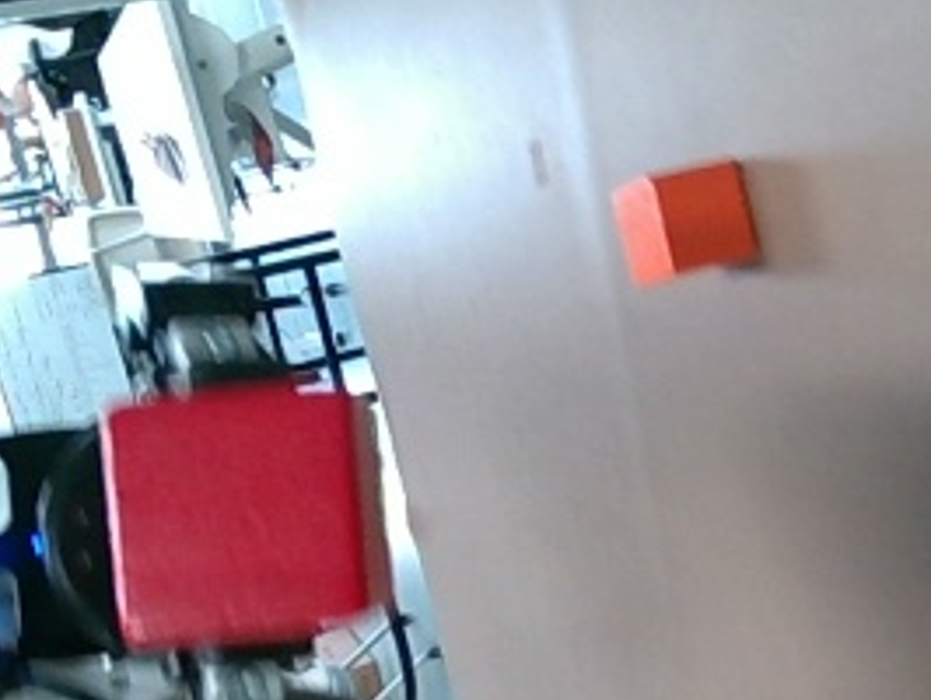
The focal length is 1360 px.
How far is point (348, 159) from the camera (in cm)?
134.6
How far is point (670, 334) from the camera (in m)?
0.783
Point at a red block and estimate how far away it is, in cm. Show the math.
Location: (246, 491)
Endpoints: (113, 532), (381, 503)
Size in pixels = √((381 − 113)² + (532 − 503)²) = 270 px
Actual size ≈ 5.4 cm
Depth = focal length × actual size / size in pixels = 1360 × 5.4 / 270 = 27.2 cm
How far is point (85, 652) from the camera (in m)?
0.351
